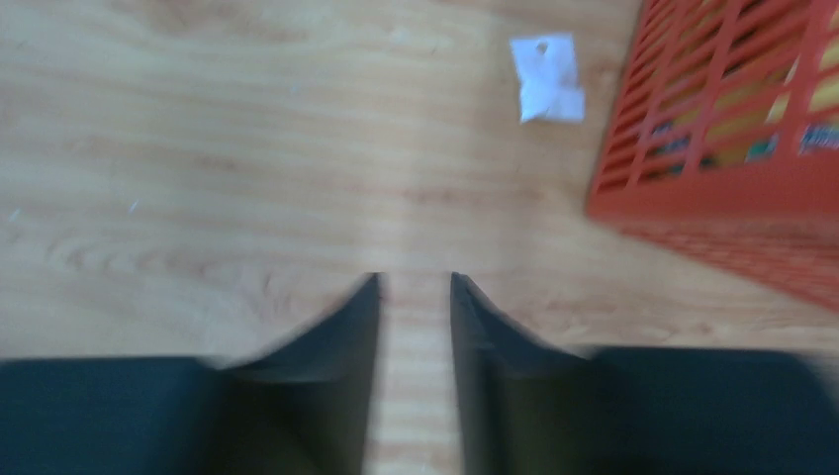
What's the depth to the small white scrap at <551, 96>?
Answer:
31.6 centimetres
Figure out the length of the small white scrap at <551, 96>.
Answer:
6.6 centimetres
